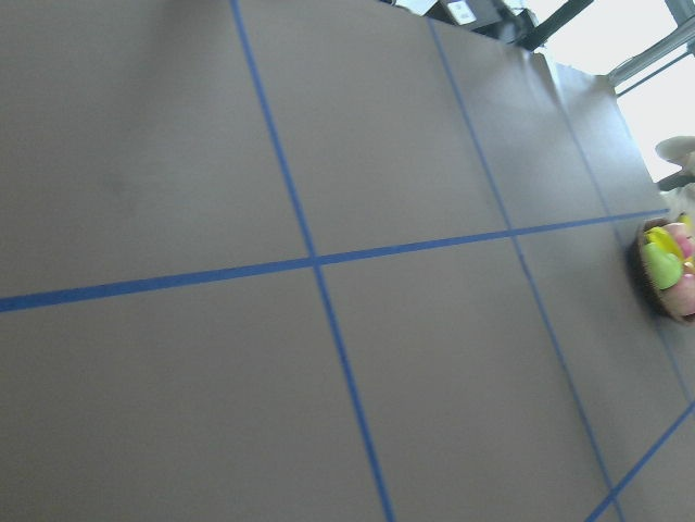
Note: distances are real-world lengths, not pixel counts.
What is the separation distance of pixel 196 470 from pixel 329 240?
0.252 meters

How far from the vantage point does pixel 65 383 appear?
34.4 cm

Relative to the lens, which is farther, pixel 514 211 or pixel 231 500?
pixel 514 211

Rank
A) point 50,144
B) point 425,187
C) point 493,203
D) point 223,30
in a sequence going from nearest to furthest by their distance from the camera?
point 50,144
point 223,30
point 425,187
point 493,203

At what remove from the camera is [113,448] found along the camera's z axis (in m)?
0.346

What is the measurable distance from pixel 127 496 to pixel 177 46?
0.421m

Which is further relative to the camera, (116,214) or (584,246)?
(584,246)

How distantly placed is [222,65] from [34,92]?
19.0 cm

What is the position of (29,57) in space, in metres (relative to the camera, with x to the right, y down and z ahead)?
(-0.266, -0.173, 0.420)

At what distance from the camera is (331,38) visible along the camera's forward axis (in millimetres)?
648

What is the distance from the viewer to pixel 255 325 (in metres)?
0.449

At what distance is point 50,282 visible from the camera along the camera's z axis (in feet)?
1.195

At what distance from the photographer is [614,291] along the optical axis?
0.858 meters

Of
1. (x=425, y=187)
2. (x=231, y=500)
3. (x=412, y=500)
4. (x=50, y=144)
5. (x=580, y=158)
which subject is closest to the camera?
(x=231, y=500)

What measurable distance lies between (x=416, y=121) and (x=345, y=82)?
11.6 centimetres

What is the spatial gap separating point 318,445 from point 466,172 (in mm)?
445

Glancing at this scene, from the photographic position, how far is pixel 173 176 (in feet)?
1.501

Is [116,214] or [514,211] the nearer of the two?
[116,214]

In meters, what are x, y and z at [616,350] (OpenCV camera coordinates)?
(0.429, 0.140, 0.803)

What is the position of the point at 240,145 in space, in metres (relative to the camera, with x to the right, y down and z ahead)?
(-0.109, -0.121, 0.515)

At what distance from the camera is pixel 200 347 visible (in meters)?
0.412

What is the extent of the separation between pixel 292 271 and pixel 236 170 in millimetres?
116

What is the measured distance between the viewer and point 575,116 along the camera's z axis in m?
0.963
